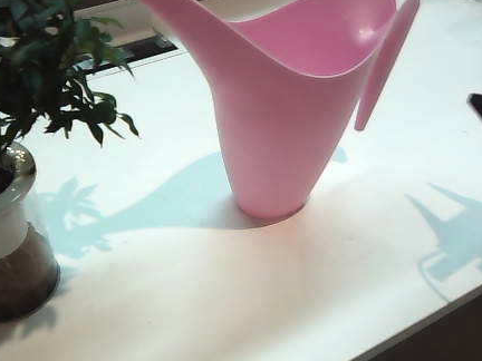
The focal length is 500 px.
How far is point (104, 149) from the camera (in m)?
0.653
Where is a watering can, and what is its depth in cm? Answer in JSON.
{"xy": [288, 71], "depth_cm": 38.8}
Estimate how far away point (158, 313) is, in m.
0.481
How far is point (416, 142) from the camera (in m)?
0.653
